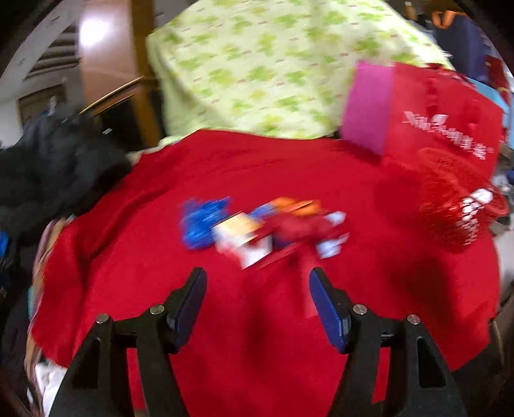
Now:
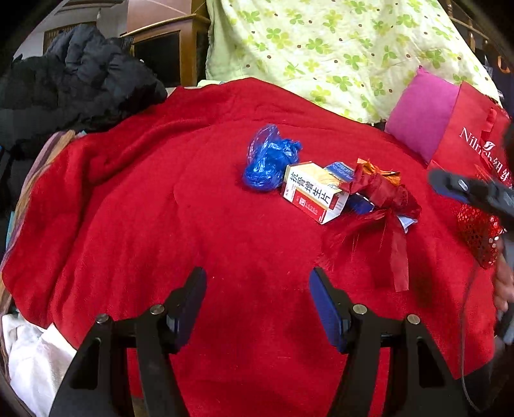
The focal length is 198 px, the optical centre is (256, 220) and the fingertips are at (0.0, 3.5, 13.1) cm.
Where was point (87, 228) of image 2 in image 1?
[90, 294]
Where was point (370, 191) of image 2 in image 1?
[279, 230]
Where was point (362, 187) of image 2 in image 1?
[272, 229]
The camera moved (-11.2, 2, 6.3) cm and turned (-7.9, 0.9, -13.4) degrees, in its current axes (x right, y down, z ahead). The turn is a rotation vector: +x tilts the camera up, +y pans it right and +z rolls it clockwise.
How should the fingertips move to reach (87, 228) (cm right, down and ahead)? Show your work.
Match in image 1: (90, 294)
Lens distortion: too large to triangulate
Depth ~ 21.3 cm
Right of the camera ~ -25.1 cm
Down from the camera ~ 1.3 cm
From the fingertips = (right, down, depth) - fingertips = (-25.1, 1.3, 21.3) - (0.0, 3.5, 13.1) = (-25.1, -2.2, 8.2) cm
Between the fingers? no
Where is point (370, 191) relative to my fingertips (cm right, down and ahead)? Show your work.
Match in image 1: (279, 230)
Lens distortion: too large to triangulate
Depth ~ 20.5 cm
Right of the camera ~ 13.6 cm
Down from the camera ~ -3.4 cm
From the fingertips = (right, down, depth) - fingertips = (13.6, -3.4, 20.5) - (0.0, 3.5, 13.1) = (13.6, -6.9, 7.4) cm
Between the fingers? no
